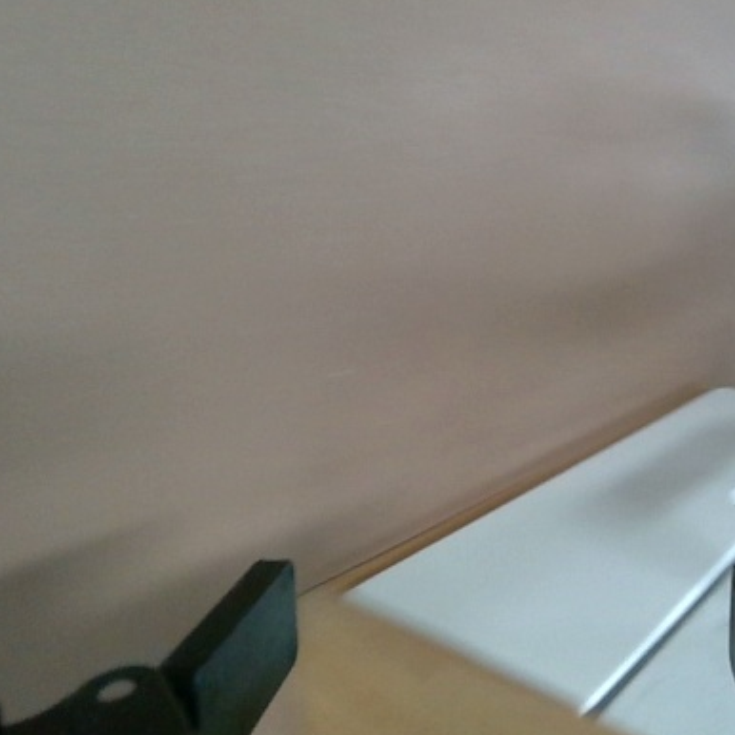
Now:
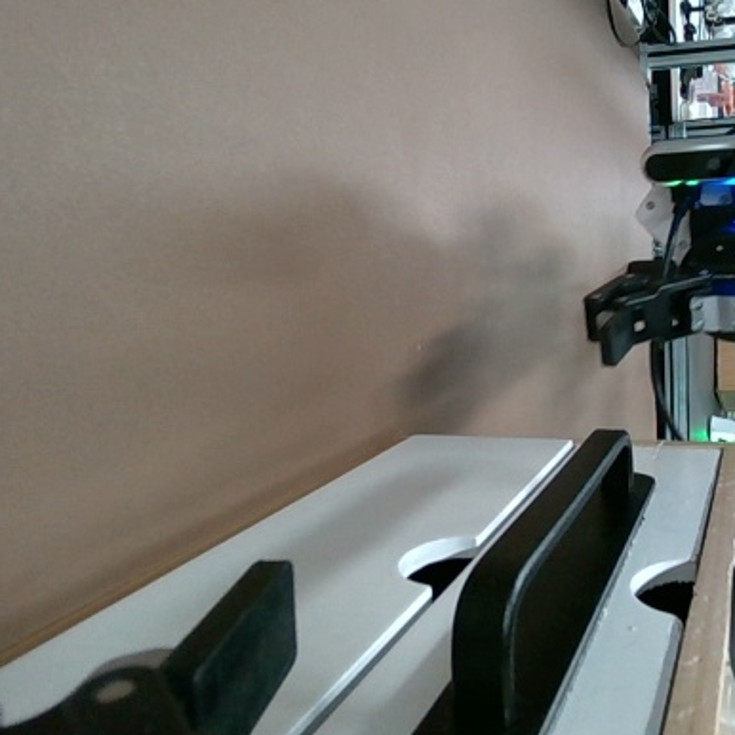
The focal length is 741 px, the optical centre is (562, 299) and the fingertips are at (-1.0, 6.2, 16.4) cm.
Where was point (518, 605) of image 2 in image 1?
out of view
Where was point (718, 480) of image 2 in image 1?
out of view
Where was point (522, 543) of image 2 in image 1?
out of view
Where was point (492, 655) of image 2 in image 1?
out of view
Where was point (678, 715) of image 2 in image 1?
out of view
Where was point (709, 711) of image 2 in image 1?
out of view
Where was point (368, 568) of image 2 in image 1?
[708, 495]
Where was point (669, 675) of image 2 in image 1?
out of view
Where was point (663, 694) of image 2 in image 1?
out of view
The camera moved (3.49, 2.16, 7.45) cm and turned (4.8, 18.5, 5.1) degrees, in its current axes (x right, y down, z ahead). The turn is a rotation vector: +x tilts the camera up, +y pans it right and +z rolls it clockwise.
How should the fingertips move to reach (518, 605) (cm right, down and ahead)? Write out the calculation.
Match in image 1: out of view, so can't triangulate
Depth ≈ 16.7 cm
Right of the camera = (x - centre x) * depth / focal length = (518 - 562) * 16.7 / 741 = -1.0 cm
Down from the camera = (y - centre y) * depth / focal length = (605 - 299) * 16.7 / 741 = 6.9 cm
Offset = (right, down, depth) - fingertips = (-1.0, 6.9, 16.7) - (-1.0, 6.2, 16.4) = (0.0, 0.7, 0.3) cm
Is that point where the fingertips would close? yes
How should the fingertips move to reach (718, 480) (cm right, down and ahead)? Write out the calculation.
Match in image 1: out of view, so can't triangulate
Depth ≈ 33.5 cm
Right of the camera = (x - centre x) * depth / focal length = (718 - 562) * 33.5 / 741 = 7.1 cm
Down from the camera = (y - centre y) * depth / focal length = (480 - 299) * 33.5 / 741 = 8.2 cm
Offset = (right, down, depth) - fingertips = (7.1, 8.2, 33.5) - (-1.0, 6.2, 16.4) = (8.1, 2.0, 17.1) cm
Is that point where the fingertips would close? no
